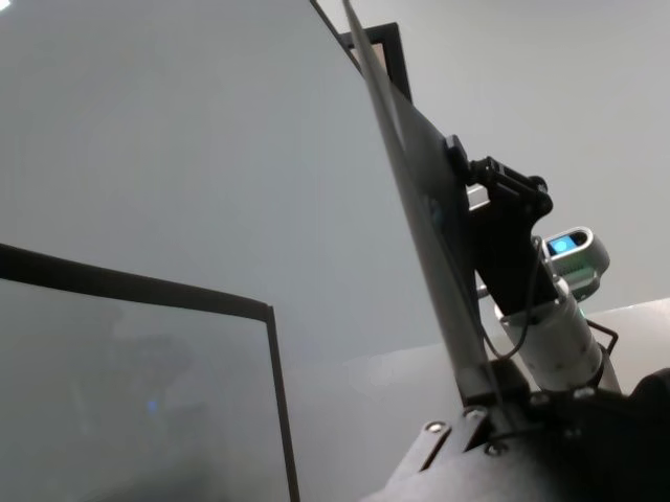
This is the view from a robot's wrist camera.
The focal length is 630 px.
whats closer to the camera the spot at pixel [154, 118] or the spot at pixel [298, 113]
Between the spot at pixel [154, 118] and the spot at pixel [298, 113], the lens is nearest to the spot at pixel [154, 118].
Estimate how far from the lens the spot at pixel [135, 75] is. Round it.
The depth of the spot at pixel [135, 75] is 38 cm.
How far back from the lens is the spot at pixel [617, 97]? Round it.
The spot at pixel [617, 97] lies at roughly 149 cm from the camera.
